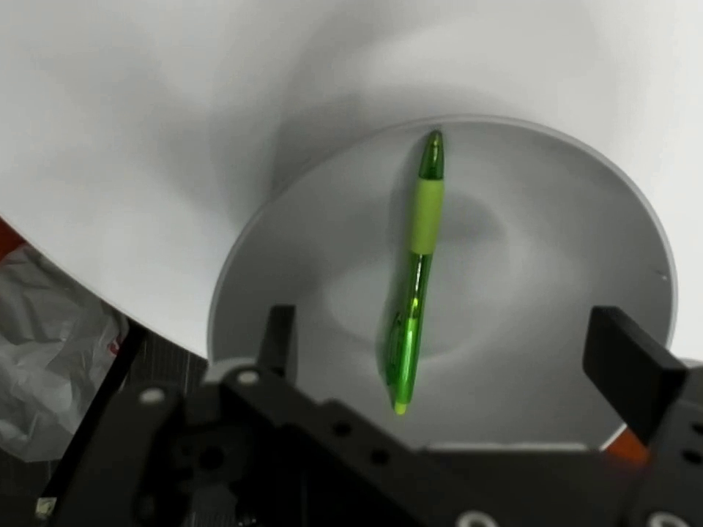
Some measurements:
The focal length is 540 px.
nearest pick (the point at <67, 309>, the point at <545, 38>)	the point at <545, 38>
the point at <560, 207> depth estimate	208 millimeters
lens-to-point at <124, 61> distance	204 millimeters
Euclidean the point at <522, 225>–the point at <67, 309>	830 millimeters
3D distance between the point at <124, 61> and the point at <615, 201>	186 millimeters
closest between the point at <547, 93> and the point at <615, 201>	the point at <615, 201>
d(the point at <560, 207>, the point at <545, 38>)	67 millimeters
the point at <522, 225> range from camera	225 millimeters
